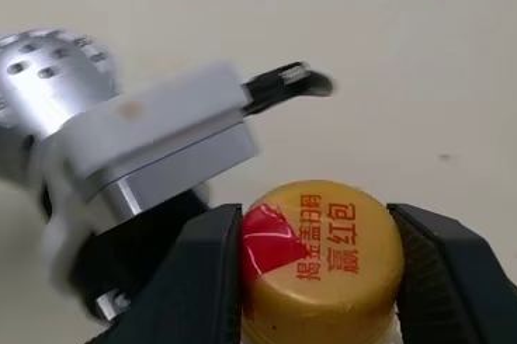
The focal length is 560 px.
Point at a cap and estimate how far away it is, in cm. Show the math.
Position in the image: (316, 309)
Opposite edges: (246, 274), (399, 279)
Apparent size = sqrt((399 - 246)^2 + (279 - 274)^2) = 153 px
Physical size ≈ 2.3 cm
Depth = focal length * physical size / apparent size = 560 * 2.3 / 153 = 8.4 cm
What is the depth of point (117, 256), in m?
0.167
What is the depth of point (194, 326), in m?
0.065
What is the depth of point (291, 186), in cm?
9.7
